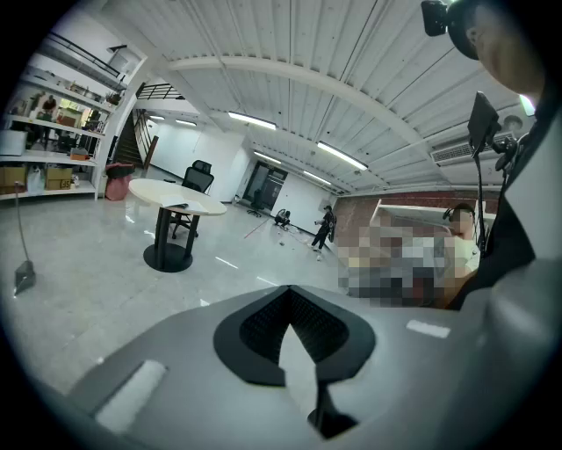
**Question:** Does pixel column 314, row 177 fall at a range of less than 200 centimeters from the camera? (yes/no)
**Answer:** no

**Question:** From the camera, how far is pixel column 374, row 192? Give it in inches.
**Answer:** about 143.6 inches

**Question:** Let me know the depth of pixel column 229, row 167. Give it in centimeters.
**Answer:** about 449.9 centimeters

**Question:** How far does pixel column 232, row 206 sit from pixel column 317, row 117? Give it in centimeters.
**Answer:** about 456.3 centimeters

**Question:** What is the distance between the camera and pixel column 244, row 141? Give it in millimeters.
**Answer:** about 4502 millimeters

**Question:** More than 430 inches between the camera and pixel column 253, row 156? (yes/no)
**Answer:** no

